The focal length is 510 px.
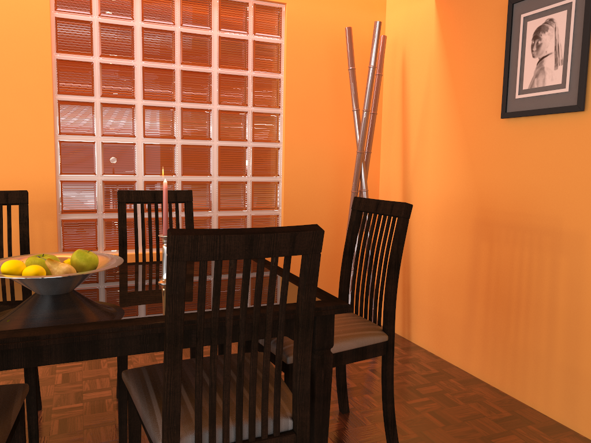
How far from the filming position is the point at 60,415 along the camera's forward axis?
1.83m

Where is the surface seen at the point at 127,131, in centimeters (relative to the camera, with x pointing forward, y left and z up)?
(238, 78, 42)

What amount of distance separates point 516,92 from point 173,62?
4.98 ft

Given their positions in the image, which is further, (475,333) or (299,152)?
(299,152)

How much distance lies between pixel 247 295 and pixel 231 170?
5.65ft

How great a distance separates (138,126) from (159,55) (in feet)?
1.12

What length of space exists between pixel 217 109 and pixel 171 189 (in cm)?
45

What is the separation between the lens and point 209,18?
246cm

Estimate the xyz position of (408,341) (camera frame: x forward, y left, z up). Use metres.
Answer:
(2.68, -0.59, -0.63)

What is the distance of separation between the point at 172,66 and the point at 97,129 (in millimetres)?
460

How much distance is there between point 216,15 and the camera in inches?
97.5

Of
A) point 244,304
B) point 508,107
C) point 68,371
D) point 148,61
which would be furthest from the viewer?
point 148,61

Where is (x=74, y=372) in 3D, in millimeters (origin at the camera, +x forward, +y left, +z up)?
(2197, 948, -650)

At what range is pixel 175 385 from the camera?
0.91 metres

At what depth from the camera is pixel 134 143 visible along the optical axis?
238cm

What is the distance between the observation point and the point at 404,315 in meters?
2.72

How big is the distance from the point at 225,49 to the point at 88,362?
1608 mm

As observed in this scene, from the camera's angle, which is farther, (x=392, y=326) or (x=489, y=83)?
(x=489, y=83)

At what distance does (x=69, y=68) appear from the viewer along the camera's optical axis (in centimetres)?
225

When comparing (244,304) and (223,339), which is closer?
(244,304)

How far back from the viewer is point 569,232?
1791mm

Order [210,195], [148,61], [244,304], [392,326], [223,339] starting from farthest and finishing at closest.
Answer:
[210,195]
[148,61]
[392,326]
[223,339]
[244,304]

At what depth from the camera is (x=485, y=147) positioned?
84.7 inches
